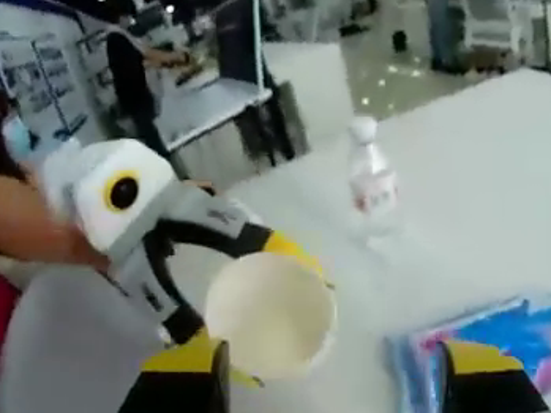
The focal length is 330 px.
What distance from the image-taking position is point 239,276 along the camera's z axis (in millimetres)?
188

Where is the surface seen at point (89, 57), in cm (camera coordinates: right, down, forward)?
(-294.2, -220.0, 419.2)

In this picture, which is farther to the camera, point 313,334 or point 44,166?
point 44,166

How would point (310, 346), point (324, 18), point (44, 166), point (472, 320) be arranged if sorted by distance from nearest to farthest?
1. point (310, 346)
2. point (44, 166)
3. point (472, 320)
4. point (324, 18)

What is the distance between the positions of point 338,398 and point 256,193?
446 millimetres

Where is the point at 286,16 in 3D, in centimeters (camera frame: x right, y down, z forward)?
(7.8, -291.3, 456.6)

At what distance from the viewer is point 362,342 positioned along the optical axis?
12.89 inches

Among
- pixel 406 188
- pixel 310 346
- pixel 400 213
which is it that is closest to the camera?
pixel 310 346

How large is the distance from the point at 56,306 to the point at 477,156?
34.36 inches

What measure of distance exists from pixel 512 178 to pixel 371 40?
496.2 centimetres

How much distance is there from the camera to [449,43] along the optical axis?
115.00 inches

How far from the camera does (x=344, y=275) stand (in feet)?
1.371

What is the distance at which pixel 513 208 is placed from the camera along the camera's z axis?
1.291ft

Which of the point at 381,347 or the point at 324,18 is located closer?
the point at 381,347

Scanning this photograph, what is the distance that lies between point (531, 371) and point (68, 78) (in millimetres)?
4529

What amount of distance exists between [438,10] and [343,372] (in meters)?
3.744

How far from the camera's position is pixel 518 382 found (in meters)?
0.066

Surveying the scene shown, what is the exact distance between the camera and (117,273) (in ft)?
0.699

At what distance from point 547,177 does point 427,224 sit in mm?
239

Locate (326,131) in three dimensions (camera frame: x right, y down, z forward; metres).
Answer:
(0.329, -0.499, 2.168)

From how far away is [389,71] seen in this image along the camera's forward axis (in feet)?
12.169

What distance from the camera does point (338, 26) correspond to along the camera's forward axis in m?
4.696

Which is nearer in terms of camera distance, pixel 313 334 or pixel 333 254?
pixel 313 334
